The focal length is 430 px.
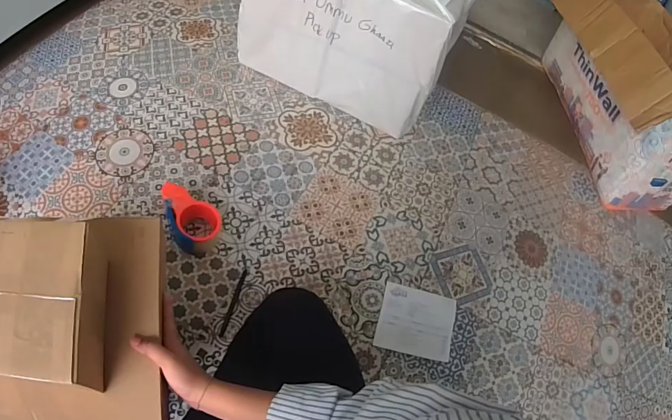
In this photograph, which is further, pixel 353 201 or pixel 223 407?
pixel 353 201

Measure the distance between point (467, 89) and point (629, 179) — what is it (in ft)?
1.847

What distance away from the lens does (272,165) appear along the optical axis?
0.909 metres

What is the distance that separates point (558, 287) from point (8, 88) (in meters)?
1.485

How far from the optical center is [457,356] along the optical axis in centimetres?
76.7

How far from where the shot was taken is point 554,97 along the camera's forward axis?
1.275 metres

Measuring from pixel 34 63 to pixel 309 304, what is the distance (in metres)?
0.994

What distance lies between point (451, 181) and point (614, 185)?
52.1 cm

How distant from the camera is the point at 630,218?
1.069 meters

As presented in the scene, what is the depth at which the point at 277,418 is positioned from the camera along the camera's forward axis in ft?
1.381

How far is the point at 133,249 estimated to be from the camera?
48.9 cm

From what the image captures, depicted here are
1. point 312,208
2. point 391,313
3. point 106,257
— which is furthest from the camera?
point 312,208

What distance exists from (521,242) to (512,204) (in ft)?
0.352

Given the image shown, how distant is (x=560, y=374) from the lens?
78.9 centimetres

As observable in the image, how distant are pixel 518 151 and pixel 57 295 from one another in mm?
1119

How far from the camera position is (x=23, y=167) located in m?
0.756

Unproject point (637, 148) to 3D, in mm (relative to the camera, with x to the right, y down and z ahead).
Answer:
(808, -125, 914)

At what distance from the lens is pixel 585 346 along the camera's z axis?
83.0 centimetres

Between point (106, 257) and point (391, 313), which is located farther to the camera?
point (391, 313)

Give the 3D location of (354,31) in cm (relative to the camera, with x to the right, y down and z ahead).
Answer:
(4.5, -37.3, 84.5)

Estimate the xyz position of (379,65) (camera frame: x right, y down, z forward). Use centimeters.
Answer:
(9.8, -30.9, 88.0)

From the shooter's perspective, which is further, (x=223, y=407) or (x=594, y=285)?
(x=594, y=285)

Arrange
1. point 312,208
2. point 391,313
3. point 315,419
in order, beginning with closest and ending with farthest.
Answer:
point 315,419 < point 391,313 < point 312,208
